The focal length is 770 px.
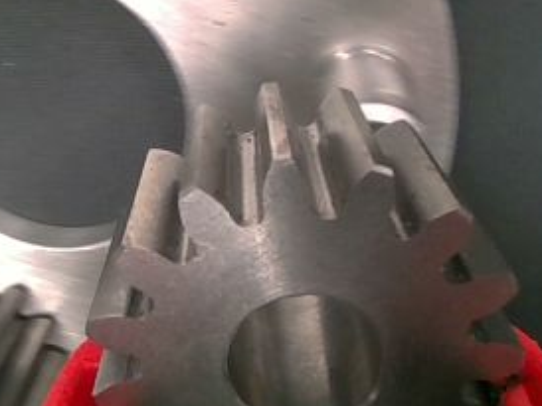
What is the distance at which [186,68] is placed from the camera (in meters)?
0.119

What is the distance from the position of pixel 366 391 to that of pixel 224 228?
0.075 ft

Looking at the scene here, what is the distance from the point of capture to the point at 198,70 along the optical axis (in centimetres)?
11.9

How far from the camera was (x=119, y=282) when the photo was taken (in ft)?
0.246

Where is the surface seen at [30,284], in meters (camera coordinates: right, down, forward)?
(-0.044, 0.015, 0.139)

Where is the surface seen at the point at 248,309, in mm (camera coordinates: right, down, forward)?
(-2, 10, 72)

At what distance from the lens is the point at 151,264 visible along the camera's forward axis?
0.231 ft

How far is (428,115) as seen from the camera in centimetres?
12.1

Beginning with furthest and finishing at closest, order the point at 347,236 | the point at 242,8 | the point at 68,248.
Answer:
the point at 68,248 > the point at 242,8 > the point at 347,236

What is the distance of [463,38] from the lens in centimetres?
12.3

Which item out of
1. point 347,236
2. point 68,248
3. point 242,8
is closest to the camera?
point 347,236

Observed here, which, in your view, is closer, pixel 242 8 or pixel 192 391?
pixel 192 391

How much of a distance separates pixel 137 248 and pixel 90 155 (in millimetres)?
68

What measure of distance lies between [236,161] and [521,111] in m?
0.066

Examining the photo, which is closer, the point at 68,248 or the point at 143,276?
the point at 143,276

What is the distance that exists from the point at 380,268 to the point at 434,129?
2.20 inches

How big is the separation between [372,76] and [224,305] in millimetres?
55

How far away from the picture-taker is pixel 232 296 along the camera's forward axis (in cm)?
7.2

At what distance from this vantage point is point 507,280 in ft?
0.239

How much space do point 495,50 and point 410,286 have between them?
2.57 inches

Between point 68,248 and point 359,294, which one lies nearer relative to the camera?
point 359,294

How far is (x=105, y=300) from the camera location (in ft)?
0.242

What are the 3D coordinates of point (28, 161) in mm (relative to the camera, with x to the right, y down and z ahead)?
(-43, -7, 134)
